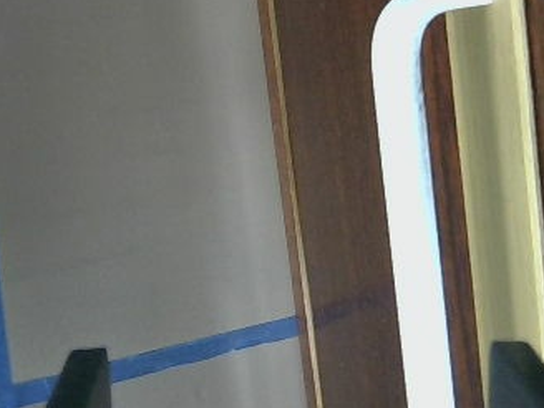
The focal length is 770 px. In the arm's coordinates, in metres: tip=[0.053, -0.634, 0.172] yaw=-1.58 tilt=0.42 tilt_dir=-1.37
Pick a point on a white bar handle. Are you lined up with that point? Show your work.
White bar handle: at (403, 22)
Going straight down, the gripper lands at: (99, 228)
Error right in the picture: about 0.041 m
Error up in the picture: about 0.075 m
Picture right, in the arm's axes = (cos(yaw), sin(yaw)) = (cos(-1.58), sin(-1.58)) = (-0.009, -1.000)
Picture up, in the arm's axes = (-sin(yaw), cos(yaw)) = (1.000, -0.009)
Move = error right * picture right + error up * picture up = 0.041 * (-0.009, -1.000) + 0.075 * (1.000, -0.009) = (0.075, -0.042) m
New position = tip + move = (0.053, -0.634) + (0.075, -0.042) = (0.128, -0.676) m
Distance to move = sqrt(0.075^2 + (-0.042)^2) = 0.086 m
Lined up (within 0.02 m)? 0.086 >= 0.02, so no
